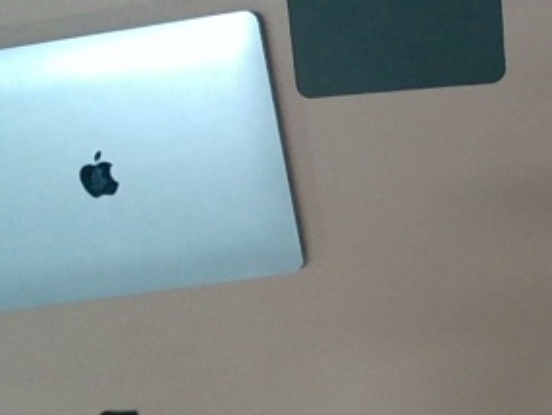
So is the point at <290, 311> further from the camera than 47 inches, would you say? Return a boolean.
false
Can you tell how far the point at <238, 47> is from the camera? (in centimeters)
about 58.5 centimeters
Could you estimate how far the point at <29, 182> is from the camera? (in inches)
about 25.5 inches
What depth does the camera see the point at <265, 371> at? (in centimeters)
about 66.3 centimeters
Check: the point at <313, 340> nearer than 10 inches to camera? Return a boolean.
false
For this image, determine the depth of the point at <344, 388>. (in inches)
about 25.8 inches
